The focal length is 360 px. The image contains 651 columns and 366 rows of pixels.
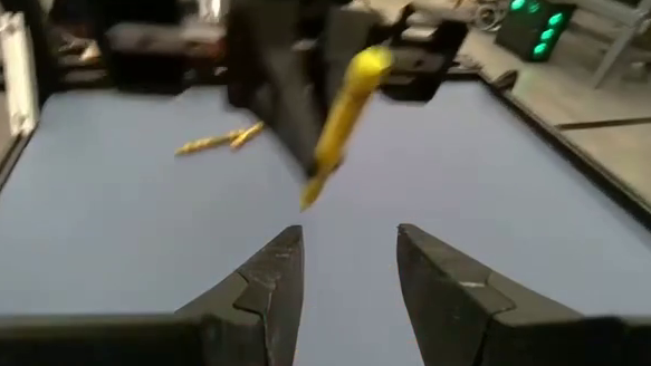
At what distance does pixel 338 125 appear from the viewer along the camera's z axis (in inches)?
4.77

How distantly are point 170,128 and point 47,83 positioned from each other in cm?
20.6

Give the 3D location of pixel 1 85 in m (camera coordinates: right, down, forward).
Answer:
(-0.466, -0.141, 0.509)

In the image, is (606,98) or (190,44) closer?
(190,44)

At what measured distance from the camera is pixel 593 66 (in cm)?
325.9

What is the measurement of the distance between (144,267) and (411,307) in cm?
30.6

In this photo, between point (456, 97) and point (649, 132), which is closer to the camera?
point (456, 97)

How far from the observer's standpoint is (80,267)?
12.66 inches

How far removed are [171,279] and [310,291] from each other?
0.415 feet

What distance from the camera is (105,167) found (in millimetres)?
422

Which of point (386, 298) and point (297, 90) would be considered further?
point (386, 298)

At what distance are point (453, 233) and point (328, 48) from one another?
305 millimetres

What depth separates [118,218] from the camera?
0.370m

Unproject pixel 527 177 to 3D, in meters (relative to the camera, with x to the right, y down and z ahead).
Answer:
(0.274, -0.007, 0.501)

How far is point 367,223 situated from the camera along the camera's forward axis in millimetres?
403

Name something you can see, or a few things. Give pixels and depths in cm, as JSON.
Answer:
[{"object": "yellow crayon", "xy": [340, 109], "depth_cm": 11.7}]

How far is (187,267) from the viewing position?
1.101 feet

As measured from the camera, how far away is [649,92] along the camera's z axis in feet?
9.653
